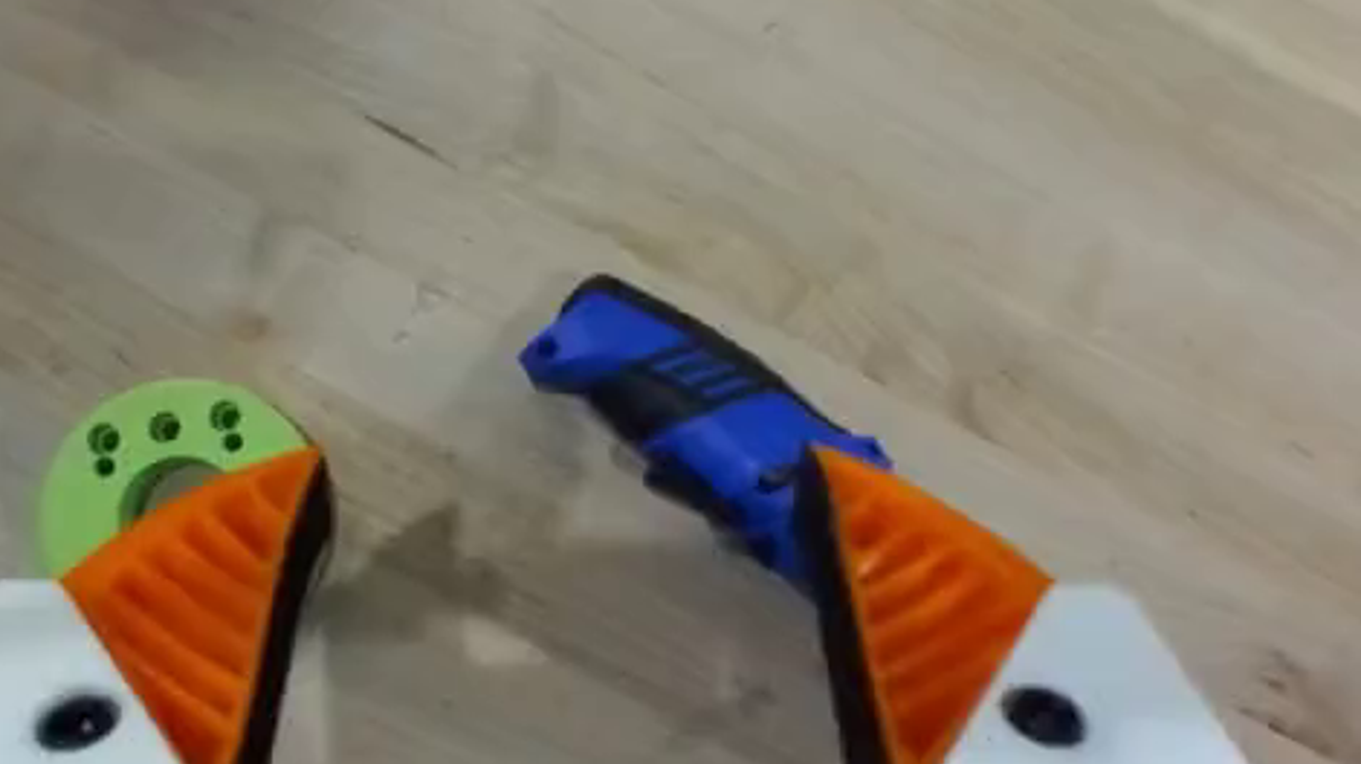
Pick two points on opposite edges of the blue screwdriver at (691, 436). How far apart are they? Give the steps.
True size ≈ 4.6 cm
Opposite edges: (657, 486), (749, 353)
Size in the image = √((749 - 657)² + (486 - 353)²) = 162 px
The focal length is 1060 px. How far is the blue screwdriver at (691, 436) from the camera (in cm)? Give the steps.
Depth = focal length · true size / size in the image = 1060 · 4.6 / 162 = 30.1 cm
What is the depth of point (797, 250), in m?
0.33
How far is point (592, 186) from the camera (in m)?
0.33
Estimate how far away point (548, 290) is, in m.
0.33
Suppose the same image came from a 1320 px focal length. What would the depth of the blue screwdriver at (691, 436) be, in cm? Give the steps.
Depth = focal length · true size / size in the image = 1320 · 4.6 / 162 = 37.5 cm
